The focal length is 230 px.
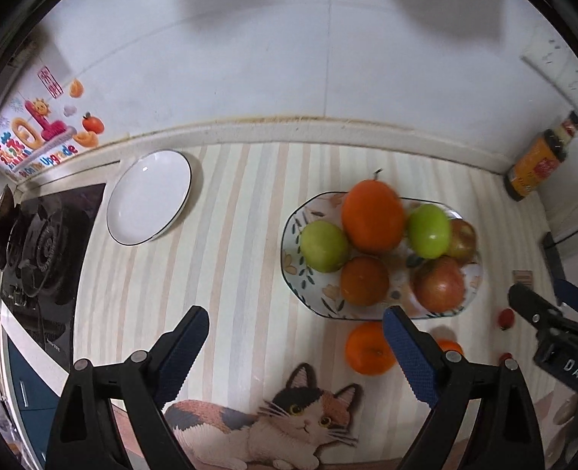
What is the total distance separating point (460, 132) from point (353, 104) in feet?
0.64

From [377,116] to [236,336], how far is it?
0.37 m

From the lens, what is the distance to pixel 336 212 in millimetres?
298

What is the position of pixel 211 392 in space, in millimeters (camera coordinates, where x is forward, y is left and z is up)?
(235, 100, -199)

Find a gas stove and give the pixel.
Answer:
[35,257]

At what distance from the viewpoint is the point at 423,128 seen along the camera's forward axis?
0.30 m

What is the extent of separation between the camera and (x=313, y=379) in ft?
0.78

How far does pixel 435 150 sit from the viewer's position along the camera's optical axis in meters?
0.33

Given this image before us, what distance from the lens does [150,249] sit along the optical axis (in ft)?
1.03

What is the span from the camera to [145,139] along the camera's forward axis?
35.4 centimetres

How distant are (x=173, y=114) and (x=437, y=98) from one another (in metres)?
0.41

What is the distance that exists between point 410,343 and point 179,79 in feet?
1.25

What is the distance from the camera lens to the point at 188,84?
26.3 centimetres

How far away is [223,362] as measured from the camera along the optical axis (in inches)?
9.84

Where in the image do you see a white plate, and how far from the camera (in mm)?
(149, 198), 339 mm

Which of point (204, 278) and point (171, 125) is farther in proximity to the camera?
point (171, 125)

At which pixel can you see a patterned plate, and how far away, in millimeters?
(289, 249), 273 millimeters

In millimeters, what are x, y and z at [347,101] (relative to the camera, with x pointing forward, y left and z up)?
(288, -82, 192)

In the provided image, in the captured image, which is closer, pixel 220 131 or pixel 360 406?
pixel 360 406
